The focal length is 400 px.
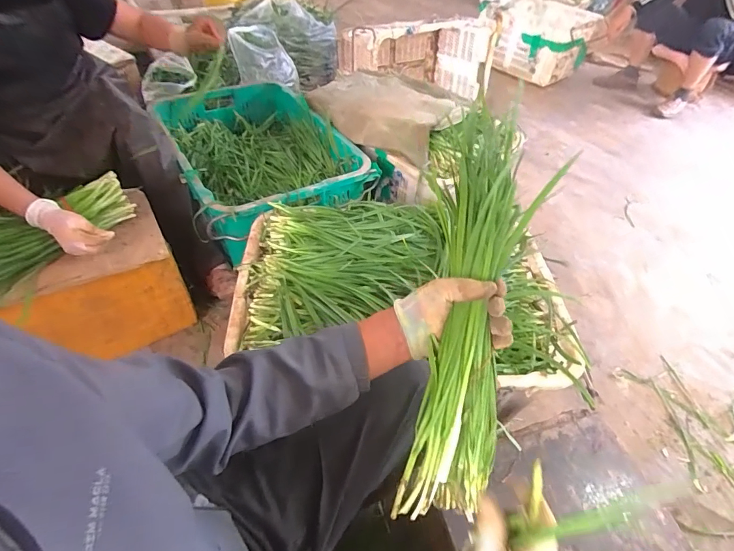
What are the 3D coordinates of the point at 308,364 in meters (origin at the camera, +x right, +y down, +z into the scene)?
(-0.067, 0.101, 0.449)

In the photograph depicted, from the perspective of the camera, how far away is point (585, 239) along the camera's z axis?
1621 millimetres

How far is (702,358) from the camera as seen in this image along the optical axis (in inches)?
48.62

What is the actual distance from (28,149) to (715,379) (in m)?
2.030

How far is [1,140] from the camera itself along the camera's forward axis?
3.267 ft

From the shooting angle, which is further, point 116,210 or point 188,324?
point 188,324

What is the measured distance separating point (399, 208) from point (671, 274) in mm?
1258

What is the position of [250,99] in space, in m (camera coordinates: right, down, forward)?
(-0.420, -0.636, 1.432)

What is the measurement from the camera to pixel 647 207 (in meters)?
1.798

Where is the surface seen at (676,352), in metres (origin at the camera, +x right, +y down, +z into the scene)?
(0.966, 0.241, 1.234)

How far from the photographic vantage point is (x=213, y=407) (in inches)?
16.06

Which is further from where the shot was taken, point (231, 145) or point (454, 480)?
point (231, 145)

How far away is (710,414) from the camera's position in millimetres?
1102

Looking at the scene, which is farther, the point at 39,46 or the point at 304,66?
the point at 304,66

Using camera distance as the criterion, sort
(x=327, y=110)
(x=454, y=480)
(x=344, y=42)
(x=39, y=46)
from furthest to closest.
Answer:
(x=344, y=42), (x=327, y=110), (x=39, y=46), (x=454, y=480)

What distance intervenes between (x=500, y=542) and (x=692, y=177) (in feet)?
7.461

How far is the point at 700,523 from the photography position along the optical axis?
2.995ft

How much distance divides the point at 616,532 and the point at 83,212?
1180 millimetres

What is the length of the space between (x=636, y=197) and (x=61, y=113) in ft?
7.157

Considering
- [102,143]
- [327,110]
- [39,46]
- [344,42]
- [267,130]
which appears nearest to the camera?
[39,46]

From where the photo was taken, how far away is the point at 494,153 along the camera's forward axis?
0.513 m

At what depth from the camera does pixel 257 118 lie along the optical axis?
4.829 ft

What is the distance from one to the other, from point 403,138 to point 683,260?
1.288 meters
